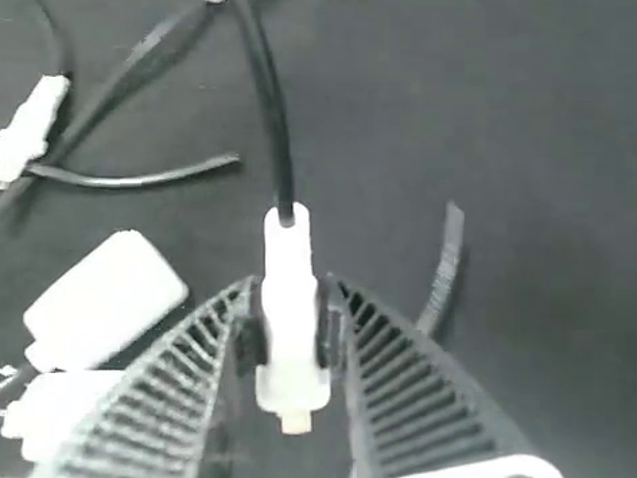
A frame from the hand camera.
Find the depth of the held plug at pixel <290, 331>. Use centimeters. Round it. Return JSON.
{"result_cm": 13}
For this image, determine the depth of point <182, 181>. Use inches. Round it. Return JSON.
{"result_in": 10}
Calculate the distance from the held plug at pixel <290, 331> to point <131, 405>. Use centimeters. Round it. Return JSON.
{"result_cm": 4}
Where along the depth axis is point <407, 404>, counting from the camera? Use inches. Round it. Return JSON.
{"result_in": 4}
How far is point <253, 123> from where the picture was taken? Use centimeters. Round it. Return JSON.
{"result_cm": 25}
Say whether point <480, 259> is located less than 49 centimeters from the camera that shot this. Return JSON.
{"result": true}
